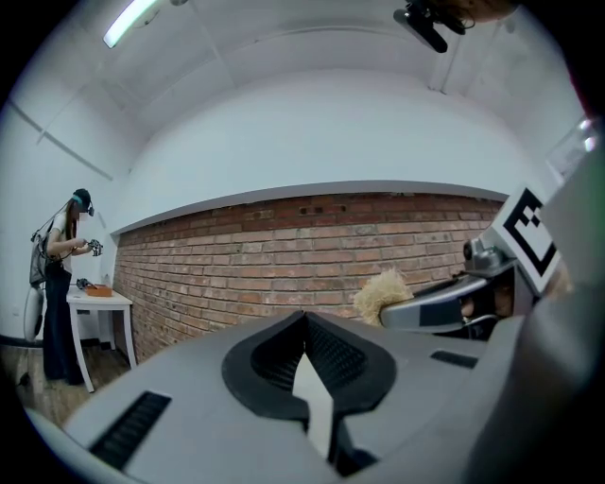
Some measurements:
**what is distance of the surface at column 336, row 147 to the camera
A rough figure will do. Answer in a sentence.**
The surface at column 336, row 147 sits 60 cm from the camera.

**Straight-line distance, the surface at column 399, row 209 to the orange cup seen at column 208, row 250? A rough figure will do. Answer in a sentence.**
I can't find the orange cup in this picture.

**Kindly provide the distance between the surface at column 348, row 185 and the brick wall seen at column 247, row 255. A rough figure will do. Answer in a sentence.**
The brick wall seen at column 247, row 255 lies at a distance from the surface at column 348, row 185 of about 57 cm.

